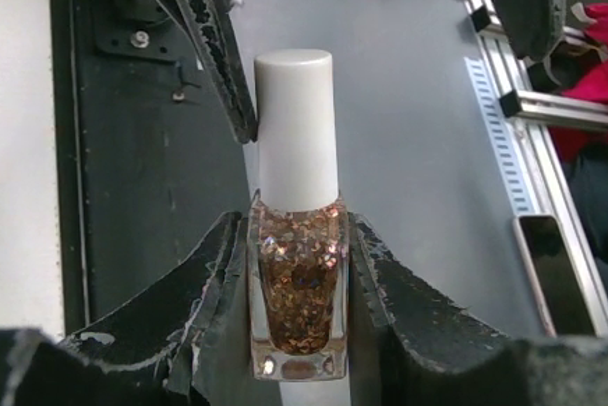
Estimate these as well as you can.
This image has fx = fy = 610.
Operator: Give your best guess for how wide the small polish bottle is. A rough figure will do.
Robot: 20 millimetres
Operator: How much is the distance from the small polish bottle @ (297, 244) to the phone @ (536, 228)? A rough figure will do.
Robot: 615 millimetres
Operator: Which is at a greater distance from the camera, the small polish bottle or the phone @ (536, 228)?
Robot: the phone
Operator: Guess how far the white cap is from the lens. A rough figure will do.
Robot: 116 millimetres
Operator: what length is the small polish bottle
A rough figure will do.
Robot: 70 millimetres
